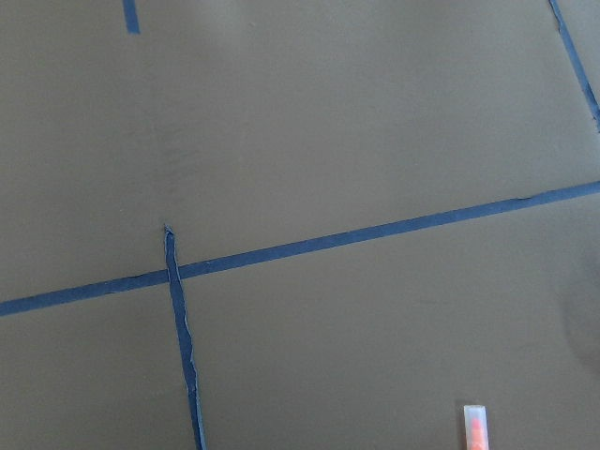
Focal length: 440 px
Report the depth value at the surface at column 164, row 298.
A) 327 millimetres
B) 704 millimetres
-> A
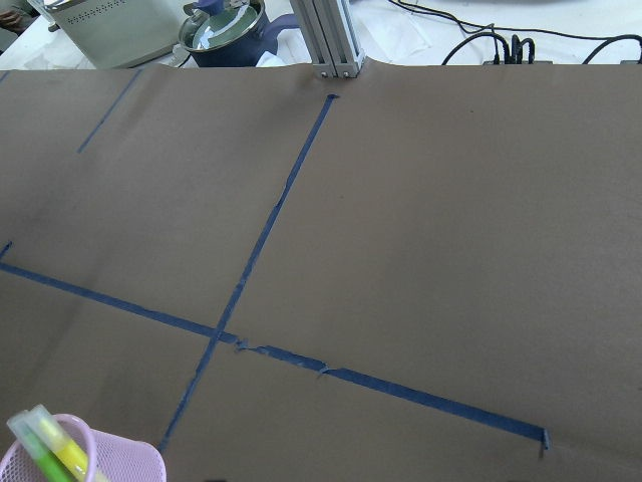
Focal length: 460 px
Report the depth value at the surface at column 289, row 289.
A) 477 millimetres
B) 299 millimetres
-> A
